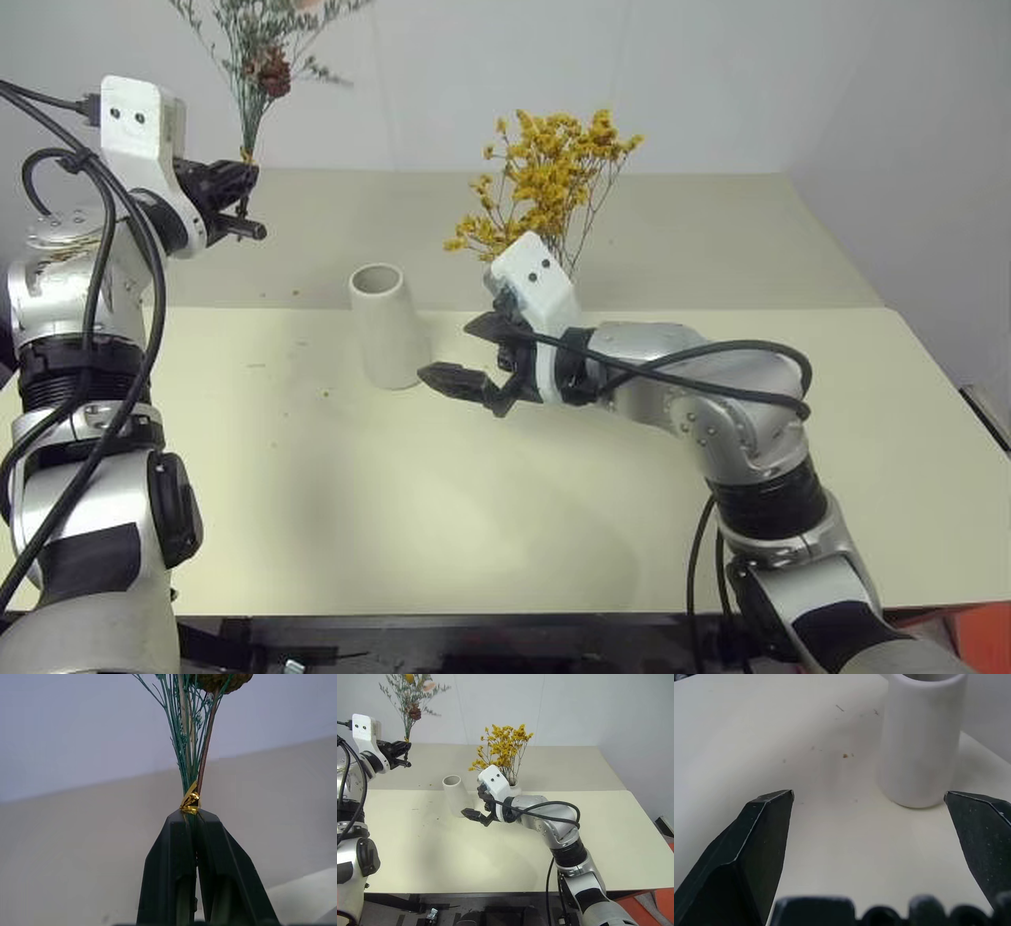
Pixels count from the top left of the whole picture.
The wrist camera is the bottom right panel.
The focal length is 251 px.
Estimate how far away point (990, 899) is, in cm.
7.4
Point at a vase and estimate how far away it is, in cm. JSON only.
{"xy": [921, 736], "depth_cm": 20.9}
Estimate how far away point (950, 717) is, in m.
0.203
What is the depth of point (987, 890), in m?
0.076
